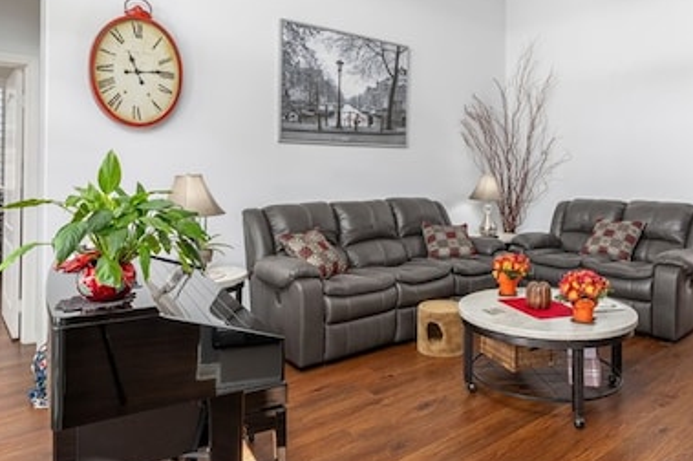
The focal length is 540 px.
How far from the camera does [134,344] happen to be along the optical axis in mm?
1726

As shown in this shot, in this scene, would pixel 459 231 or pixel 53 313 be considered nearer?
pixel 53 313

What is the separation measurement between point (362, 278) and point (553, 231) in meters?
2.44

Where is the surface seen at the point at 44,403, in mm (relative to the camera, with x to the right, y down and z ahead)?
(-1622, 920, 3344)

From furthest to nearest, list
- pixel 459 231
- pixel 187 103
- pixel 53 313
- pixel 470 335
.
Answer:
pixel 459 231, pixel 187 103, pixel 470 335, pixel 53 313

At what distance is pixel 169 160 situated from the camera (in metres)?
4.06

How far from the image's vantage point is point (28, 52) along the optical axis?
446cm

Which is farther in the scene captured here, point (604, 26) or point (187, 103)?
point (604, 26)

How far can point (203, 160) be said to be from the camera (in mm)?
4206

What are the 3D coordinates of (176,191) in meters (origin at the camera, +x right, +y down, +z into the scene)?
(-1.07, -0.27, 3.66)

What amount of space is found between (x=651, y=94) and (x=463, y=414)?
12.3ft

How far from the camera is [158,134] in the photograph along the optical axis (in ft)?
13.1

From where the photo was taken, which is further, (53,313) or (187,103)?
(187,103)

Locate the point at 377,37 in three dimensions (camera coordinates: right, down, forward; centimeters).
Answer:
(30, -185, 503)

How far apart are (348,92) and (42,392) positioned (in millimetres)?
3117

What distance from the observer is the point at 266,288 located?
4066 mm

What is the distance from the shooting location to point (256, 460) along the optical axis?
266 centimetres

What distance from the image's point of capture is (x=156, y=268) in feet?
8.37

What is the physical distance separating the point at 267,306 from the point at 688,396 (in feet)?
9.09

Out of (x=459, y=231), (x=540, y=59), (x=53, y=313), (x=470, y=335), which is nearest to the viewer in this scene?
(x=53, y=313)

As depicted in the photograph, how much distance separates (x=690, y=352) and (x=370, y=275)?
2393mm

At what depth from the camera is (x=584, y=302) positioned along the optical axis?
2.88 m

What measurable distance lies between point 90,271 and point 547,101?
5.21 metres
